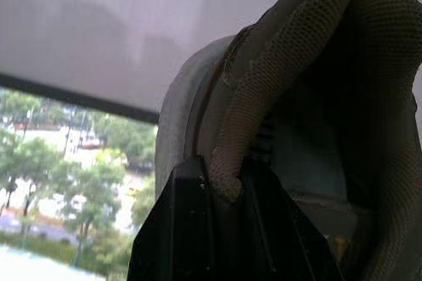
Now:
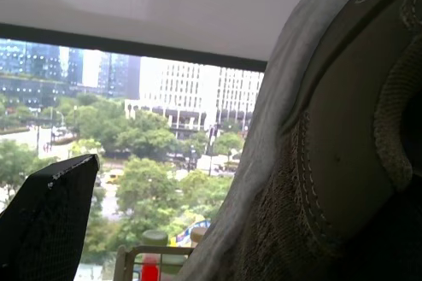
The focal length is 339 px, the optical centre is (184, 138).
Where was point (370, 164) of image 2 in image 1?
on the gripper
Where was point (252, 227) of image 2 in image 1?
on the gripper
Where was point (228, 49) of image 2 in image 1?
hidden
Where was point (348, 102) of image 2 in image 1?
on the gripper
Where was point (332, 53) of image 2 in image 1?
on the gripper
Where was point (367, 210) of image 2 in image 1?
on the gripper
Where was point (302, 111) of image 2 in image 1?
on the gripper
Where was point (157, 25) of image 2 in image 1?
hidden
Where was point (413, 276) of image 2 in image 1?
on the gripper
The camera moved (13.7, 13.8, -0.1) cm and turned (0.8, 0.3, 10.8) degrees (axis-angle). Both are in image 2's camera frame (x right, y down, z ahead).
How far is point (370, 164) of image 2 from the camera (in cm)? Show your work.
Match in image 1: it moves with the camera, so can't triangulate
Estimated depth ≈ 6.2 cm
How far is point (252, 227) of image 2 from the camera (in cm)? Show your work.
Match in image 1: it moves with the camera, so can't triangulate
Estimated depth ≈ 8.0 cm
